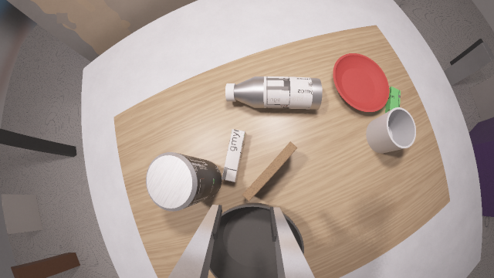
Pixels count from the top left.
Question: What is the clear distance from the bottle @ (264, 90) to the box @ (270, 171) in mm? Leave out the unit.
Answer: 59

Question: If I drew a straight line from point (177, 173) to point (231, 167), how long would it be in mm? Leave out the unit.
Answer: 106

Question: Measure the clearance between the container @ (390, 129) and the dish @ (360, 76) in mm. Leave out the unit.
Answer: 11

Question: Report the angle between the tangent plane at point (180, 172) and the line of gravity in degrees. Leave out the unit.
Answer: 90

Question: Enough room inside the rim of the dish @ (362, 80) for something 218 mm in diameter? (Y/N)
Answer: N

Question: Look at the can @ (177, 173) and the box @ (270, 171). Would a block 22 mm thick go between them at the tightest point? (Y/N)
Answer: Y

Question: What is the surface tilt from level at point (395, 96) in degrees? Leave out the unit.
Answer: 1

